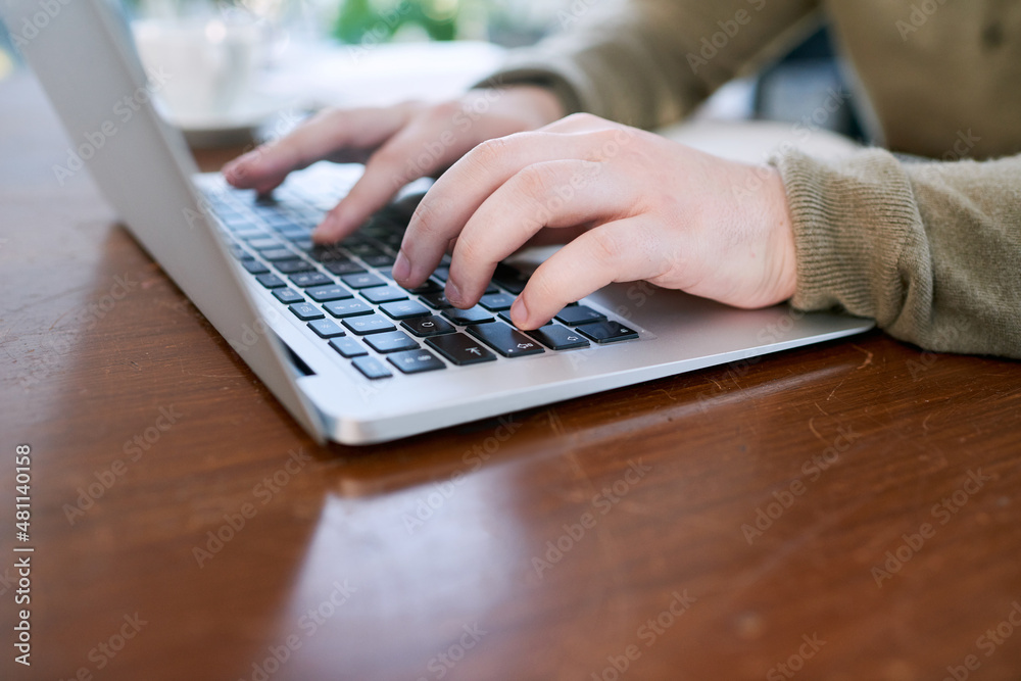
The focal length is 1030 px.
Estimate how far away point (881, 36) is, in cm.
76.4
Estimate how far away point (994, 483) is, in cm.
33.3
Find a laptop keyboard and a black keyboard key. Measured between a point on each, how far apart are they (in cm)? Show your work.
Laptop keyboard: pixel (377, 299), depth ≈ 42.0 cm
Black keyboard key: pixel (505, 339), depth ≈ 38.4 cm
Offset across the image ≈ 5.5 cm
Depth offset = 42.0 − 38.4 = 3.6 cm
Distance = √(offset across the image² + depth offset²) = √(5.5² + 3.6²) = 6.6 cm
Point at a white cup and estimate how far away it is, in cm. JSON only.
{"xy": [201, 63], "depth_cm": 81.1}
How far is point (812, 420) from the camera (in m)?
0.36
